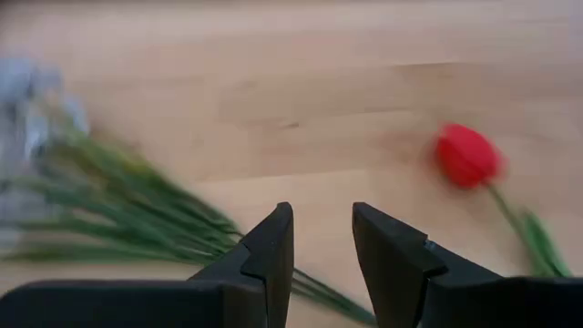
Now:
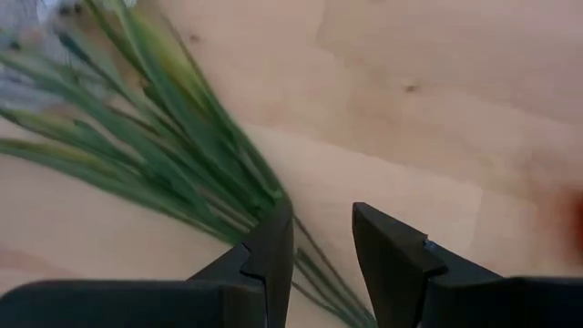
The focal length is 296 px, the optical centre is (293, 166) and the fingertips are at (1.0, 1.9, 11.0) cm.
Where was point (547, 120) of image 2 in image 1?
[390, 113]
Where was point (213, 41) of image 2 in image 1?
[151, 142]
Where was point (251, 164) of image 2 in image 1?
[199, 209]
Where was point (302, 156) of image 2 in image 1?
[234, 191]
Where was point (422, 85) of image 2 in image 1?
[298, 121]
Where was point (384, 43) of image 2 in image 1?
[264, 106]
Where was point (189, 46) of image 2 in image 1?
[136, 151]
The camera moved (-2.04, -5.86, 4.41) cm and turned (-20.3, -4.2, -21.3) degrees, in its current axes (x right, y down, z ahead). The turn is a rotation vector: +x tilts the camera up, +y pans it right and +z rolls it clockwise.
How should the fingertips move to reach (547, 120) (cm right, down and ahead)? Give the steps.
Match in image 1: (390, 113)
Lens distortion: small
Without the rotation = (390, 113) rotated by (20.3, 4.2, 21.3) degrees = (463, 43)
Shift in x = 463 - 547 = -84 px
Pixels from centre = 463 - 293 = 170 px
Depth = (focal length × move right - pixels from centre × move ahead) / shift = (296 × (-2.04) - 170 × 4.41) / (-84) = (-603.84 - 749.7) / (-84) = -1353.54 / (-84) = 16.1 cm
Right of the camera ≈ 14.0 cm
Down from the camera ≈ -2.6 cm
From the fingertips = (right, down, depth) - fingertips = (14.0, -2.6, 16.1) - (1.0, 1.9, 11.0) = (13.0, -4.5, 5.1) cm
Between the fingers? no
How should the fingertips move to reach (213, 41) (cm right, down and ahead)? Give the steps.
Match in image 1: (151, 142)
Lens distortion: small
Without the rotation = (151, 142) rotated by (20.3, 4.2, 21.3) degrees = (201, -20)
Shift in y = -20 - 41 = -61 px
Pixels from centre = -20 - 166 = -186 px
Depth = (focal length × move down - pixels from centre × move ahead) / shift = (296 × (-5.86) - (-186) × 4.41) / (-61) = (-1734.56 - (-820.26)) / (-61) = -914.3 / (-61) = 15.0 cm
Right of the camera = (x - centre x) × depth / focal length = (213 - 293) × 15.0 / 296 = -4.1 cm
Down from the camera = (y - centre y) × depth / focal length = (41 - 166) × 15.0 / 296 = -6.3 cm
From the fingertips = (right, down, depth) - fingertips = (-4.1, -6.3, 15.0) - (1.0, 1.9, 11.0) = (-5.1, -8.2, 4.0) cm
Between the fingers? no
